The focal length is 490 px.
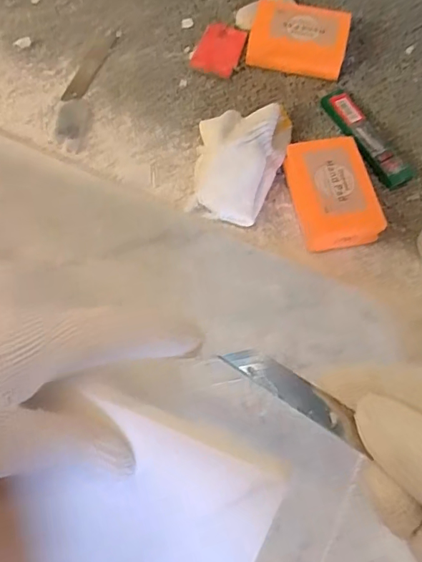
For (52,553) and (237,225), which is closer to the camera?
(52,553)

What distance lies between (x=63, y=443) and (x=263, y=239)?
0.265m

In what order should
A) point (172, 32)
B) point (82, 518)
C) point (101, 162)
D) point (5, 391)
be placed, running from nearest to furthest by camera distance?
1. point (5, 391)
2. point (82, 518)
3. point (101, 162)
4. point (172, 32)

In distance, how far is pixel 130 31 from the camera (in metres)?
0.516

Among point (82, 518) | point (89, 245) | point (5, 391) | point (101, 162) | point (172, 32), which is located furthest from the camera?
point (172, 32)

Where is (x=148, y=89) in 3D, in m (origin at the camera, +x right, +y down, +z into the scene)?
(-0.062, -0.188, 0.489)

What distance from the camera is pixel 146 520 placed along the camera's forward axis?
0.718ft

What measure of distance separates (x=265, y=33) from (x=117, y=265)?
27.4 cm

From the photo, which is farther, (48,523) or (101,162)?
(101,162)

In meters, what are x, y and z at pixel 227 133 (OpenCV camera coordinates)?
(0.014, -0.125, 0.423)

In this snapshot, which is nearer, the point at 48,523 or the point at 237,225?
the point at 48,523

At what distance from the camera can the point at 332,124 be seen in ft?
1.552

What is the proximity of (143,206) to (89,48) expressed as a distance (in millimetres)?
205

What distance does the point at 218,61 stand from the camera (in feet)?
1.632

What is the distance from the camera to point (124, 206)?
42.5cm

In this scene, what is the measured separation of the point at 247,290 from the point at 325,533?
182mm

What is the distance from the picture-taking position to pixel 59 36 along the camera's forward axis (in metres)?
0.522

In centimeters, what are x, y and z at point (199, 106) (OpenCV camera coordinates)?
(-1.2, -16.8, 48.3)

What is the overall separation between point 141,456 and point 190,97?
1.244 feet

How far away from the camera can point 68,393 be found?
0.209 m

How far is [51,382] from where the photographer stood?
0.669 ft

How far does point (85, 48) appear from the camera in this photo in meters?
0.513

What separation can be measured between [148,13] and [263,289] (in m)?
0.334
